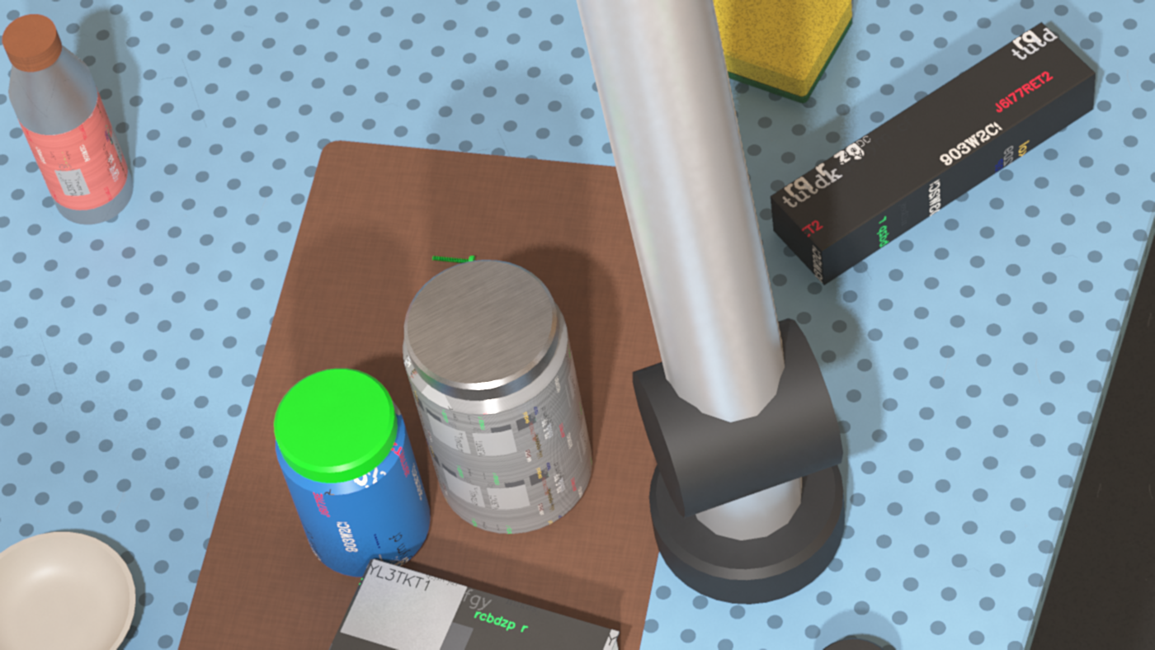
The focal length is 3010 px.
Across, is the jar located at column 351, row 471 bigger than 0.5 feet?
no
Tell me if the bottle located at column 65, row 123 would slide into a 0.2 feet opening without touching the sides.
yes
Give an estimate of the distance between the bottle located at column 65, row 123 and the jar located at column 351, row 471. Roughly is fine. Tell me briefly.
About 1 foot.
